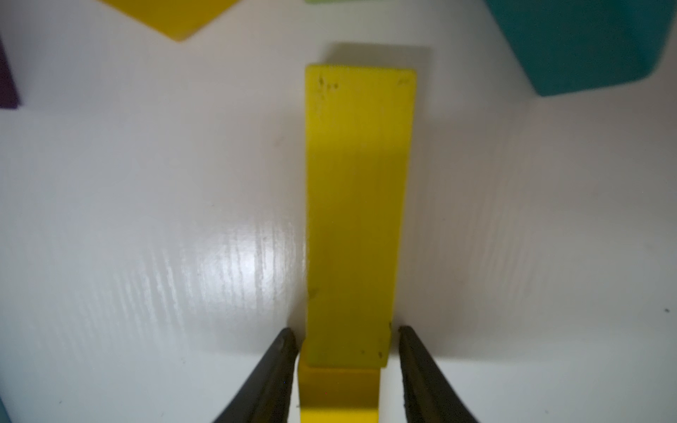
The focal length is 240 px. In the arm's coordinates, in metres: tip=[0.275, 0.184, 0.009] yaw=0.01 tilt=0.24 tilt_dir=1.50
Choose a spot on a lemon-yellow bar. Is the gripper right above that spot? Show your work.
Lemon-yellow bar: pixel (358, 100)
Spot straight below the gripper: (345, 342)
Offset right in the image ≈ 0.002 m
Offset up in the image ≈ 0.083 m
Image right, in the arm's axes = (cos(yaw), sin(yaw)) = (cos(0.01), sin(0.01)) = (1.000, 0.010)
Image up, in the arm's axes = (-sin(yaw), cos(yaw)) = (-0.010, 1.000)
Move = offset right × image right + offset up × image up = 0.002 × (1.000, 0.010) + 0.083 × (-0.010, 1.000) = (0.001, 0.083) m
New position = tip + move = (0.275, 0.184) + (0.001, 0.083) = (0.276, 0.267) m
Distance to move = √(0.001² + 0.083²) = 0.083 m
Lined up (within 0.02 m)? 0.083 ≥ 0.02, so no
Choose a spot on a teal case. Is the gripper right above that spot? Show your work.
Teal case: pixel (584, 44)
Spot straight below the gripper: (345, 342)
Offset right in the image ≈ 0.053 m
Offset up in the image ≈ 0.092 m
Image right, in the arm's axes = (cos(yaw), sin(yaw)) = (cos(0.01), sin(0.01)) = (1.000, 0.010)
Image up, in the arm's axes = (-sin(yaw), cos(yaw)) = (-0.010, 1.000)
Move = offset right × image right + offset up × image up = 0.053 × (1.000, 0.010) + 0.092 × (-0.010, 1.000) = (0.052, 0.093) m
New position = tip + move = (0.275, 0.184) + (0.052, 0.093) = (0.327, 0.277) m
Distance to move = √(0.052² + 0.093²) = 0.107 m
Lined up (within 0.02 m)? 0.107 ≥ 0.02, so no
